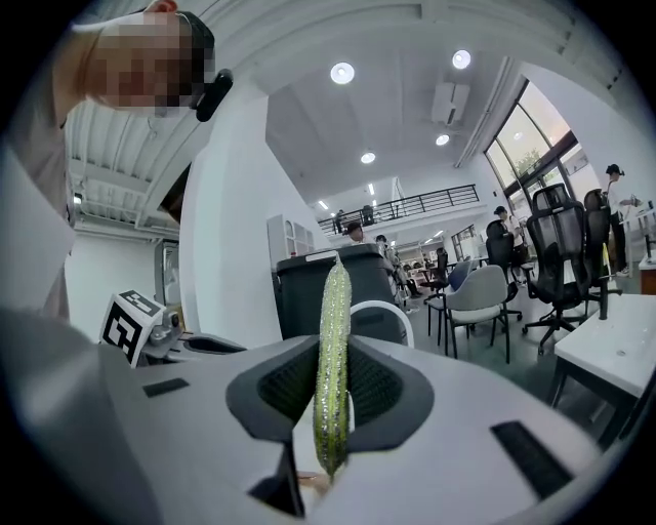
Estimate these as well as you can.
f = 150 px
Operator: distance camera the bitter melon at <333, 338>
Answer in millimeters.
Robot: 92 millimeters
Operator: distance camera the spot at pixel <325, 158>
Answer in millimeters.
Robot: 5182 millimeters
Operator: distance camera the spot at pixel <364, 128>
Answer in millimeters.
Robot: 4104 millimeters
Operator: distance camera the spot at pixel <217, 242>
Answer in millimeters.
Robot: 437 millimeters
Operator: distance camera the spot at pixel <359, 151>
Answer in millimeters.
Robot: 4972 millimeters
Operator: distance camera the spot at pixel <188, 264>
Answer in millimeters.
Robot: 999 millimeters
